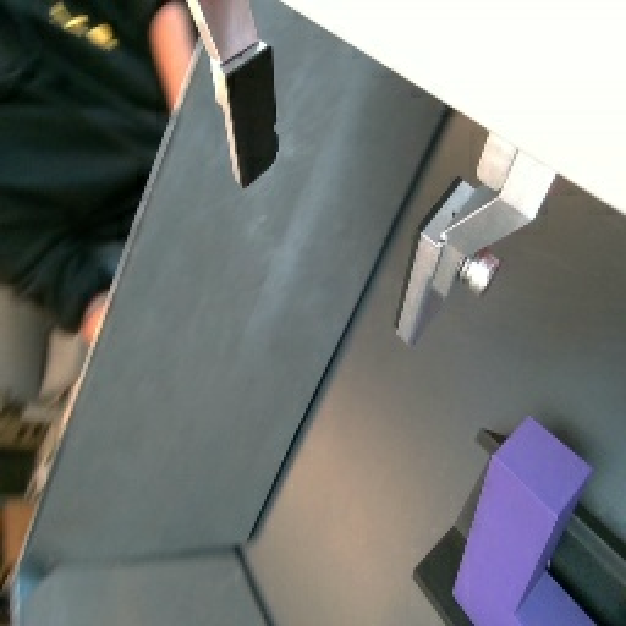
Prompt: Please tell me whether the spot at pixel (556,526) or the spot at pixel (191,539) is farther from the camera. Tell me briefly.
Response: The spot at pixel (191,539) is further away.

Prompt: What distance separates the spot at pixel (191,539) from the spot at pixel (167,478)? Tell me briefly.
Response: Estimated: 5.4 cm.

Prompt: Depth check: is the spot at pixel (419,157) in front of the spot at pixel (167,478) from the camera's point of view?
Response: Yes.

